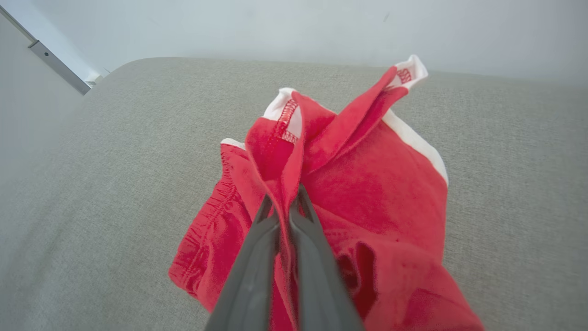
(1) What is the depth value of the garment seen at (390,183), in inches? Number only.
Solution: 6.0
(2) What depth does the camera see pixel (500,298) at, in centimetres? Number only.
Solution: 13.8
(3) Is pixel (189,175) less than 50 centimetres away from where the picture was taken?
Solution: yes
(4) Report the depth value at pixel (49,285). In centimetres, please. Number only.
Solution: 23.8
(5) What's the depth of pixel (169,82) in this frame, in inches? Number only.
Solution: 15.6
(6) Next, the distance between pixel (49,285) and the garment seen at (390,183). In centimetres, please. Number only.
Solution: 37.4
